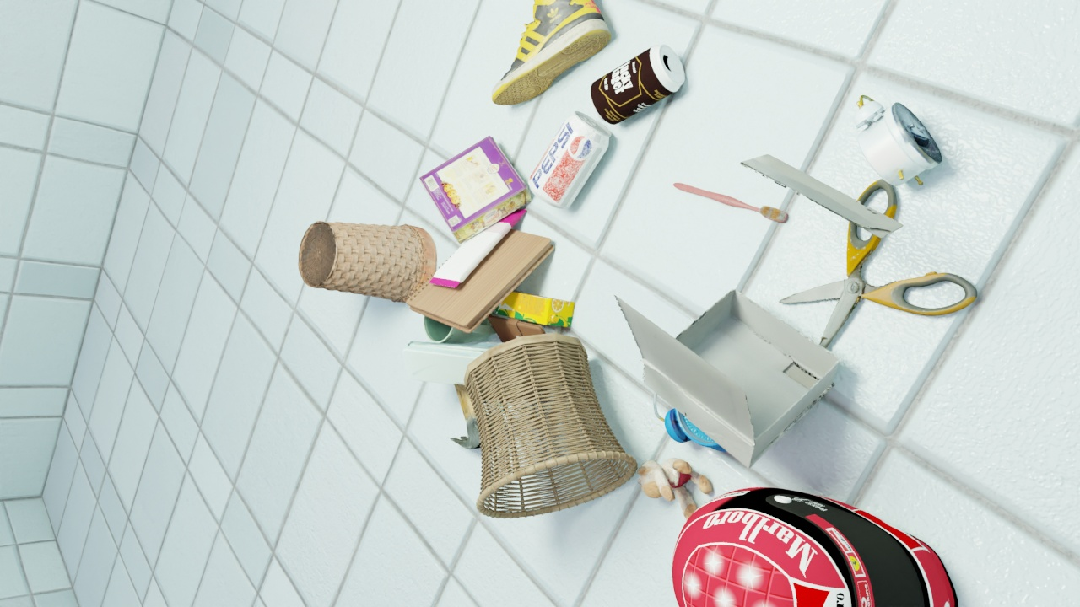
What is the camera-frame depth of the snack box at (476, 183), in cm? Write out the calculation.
Edge pixels: (439, 212), (514, 167)
Actual size across the line of sight ≈ 14.8 cm
Apparent size = √((514 - 439)² + (212 - 167)²) = 87 px
Focal length ≈ 770 px
Depth = focal length × actual size / apparent size = 770 × 14.8 / 87 = 131.0 cm
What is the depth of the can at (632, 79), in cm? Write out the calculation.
Edge pixels: (594, 107), (681, 60)
Actual size across the line of sight ≈ 14.2 cm
Apparent size = √((681 - 594)² + (107 - 60)²) = 99 px
Depth = focal length × actual size / apparent size = 770 × 14.2 / 99 = 110.4 cm
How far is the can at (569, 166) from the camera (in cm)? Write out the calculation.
Edge pixels: (594, 119), (542, 200)
Actual size across the line of sight ≈ 14.8 cm
Apparent size = √((594 - 542)² + (200 - 119)²) = 96 px
Depth = focal length × actual size / apparent size = 770 × 14.8 / 96 = 118.7 cm
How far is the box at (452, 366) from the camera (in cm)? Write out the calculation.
Edge pixels: (406, 345), (499, 345)
Actual size across the line of sight ≈ 15.1 cm
Apparent size = 499 - 406 = 93 px
Depth = focal length × actual size / apparent size = 770 × 15.1 / 93 = 125.0 cm
